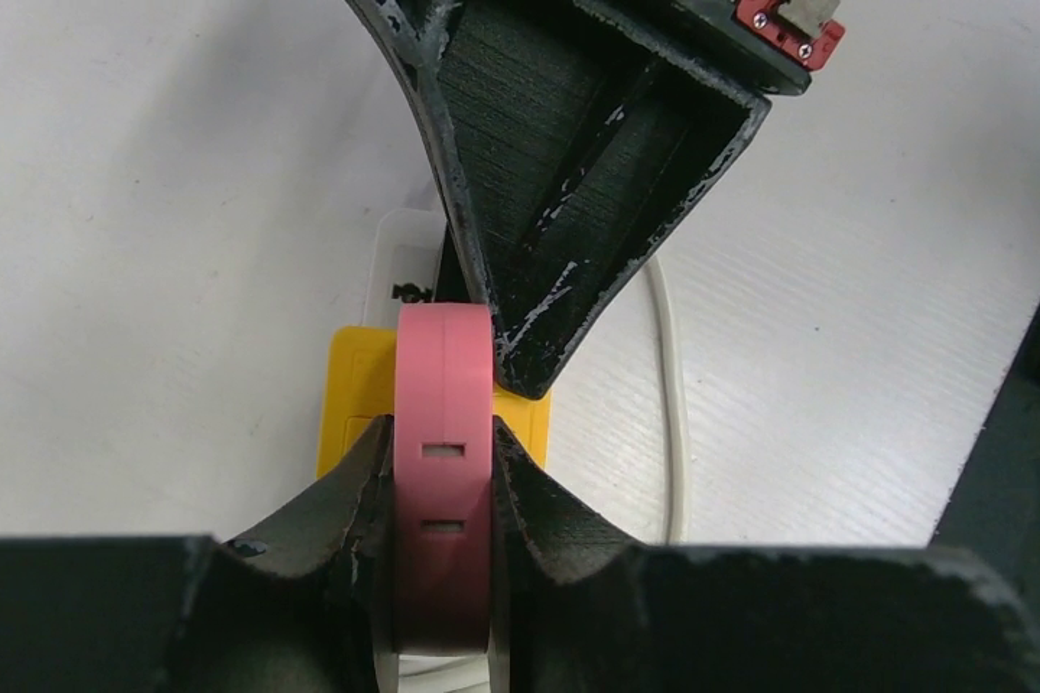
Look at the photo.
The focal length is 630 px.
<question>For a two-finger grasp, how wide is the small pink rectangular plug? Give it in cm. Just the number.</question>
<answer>1.6</answer>
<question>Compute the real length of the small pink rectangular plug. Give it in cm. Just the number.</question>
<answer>6.2</answer>
